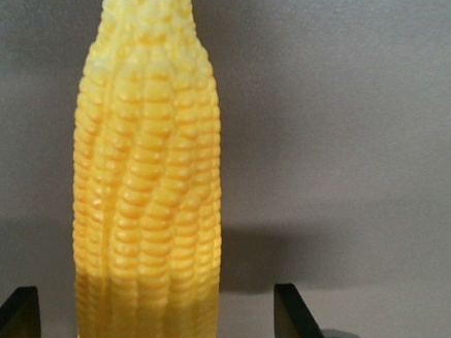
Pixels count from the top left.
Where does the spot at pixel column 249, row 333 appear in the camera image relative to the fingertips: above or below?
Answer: below
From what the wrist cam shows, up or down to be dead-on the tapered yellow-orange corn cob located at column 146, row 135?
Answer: up
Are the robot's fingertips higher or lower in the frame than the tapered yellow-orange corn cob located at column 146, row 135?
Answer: lower
